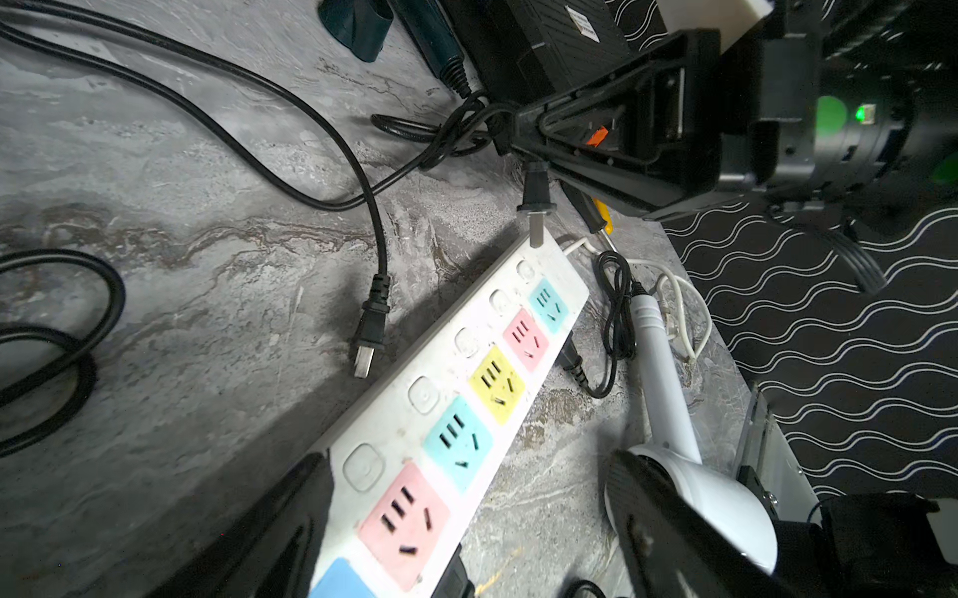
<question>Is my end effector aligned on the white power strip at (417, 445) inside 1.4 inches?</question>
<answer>No</answer>
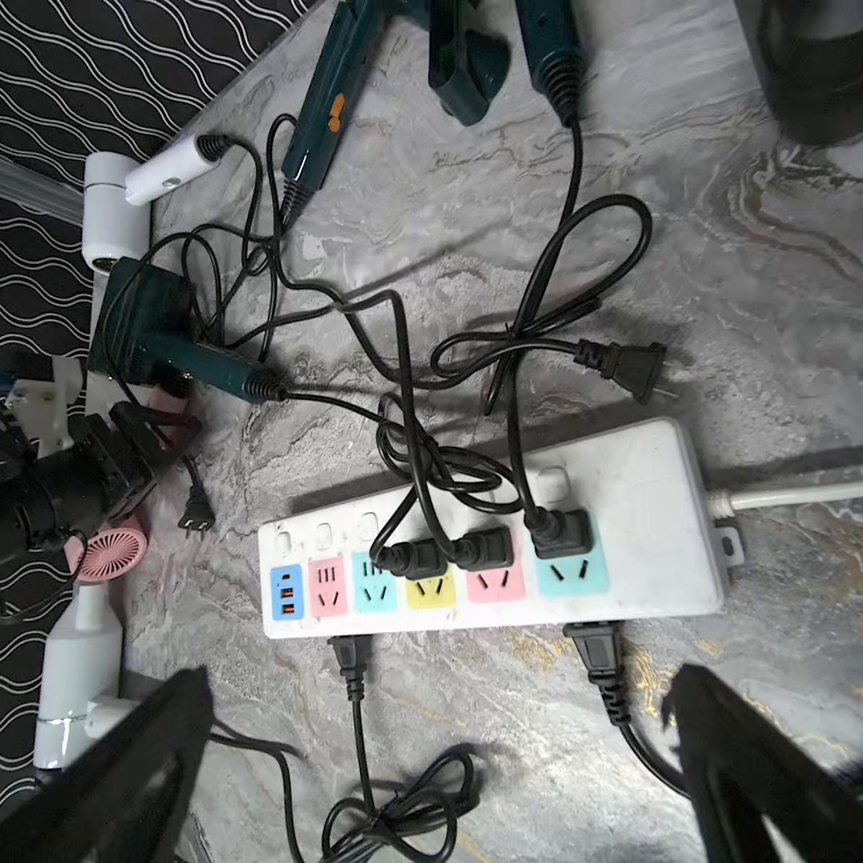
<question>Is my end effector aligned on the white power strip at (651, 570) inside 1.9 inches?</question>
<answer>No</answer>
